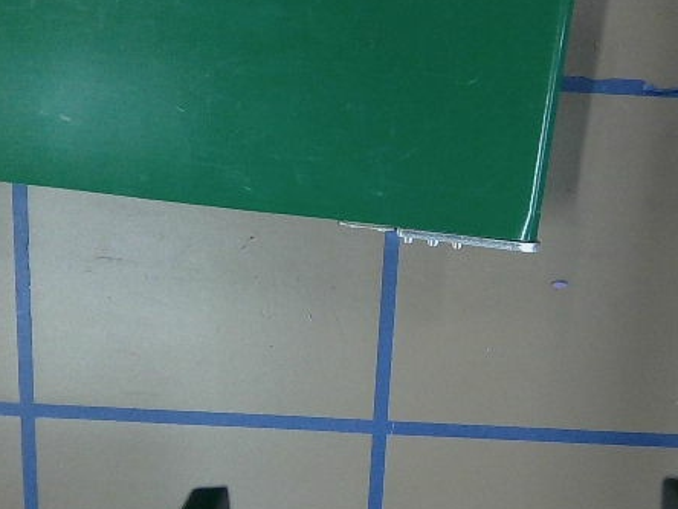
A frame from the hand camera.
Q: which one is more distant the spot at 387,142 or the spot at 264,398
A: The spot at 264,398
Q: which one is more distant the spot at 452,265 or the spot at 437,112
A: The spot at 452,265
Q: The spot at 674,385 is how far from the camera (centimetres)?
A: 47.4 cm
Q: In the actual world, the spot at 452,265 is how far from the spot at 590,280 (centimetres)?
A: 9.3 cm
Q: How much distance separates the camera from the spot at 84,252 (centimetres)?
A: 48.3 cm
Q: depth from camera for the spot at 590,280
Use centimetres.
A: 46.2 cm
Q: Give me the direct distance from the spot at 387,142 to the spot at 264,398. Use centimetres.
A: 21.1 cm
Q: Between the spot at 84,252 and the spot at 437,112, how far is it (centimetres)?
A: 25.7 cm
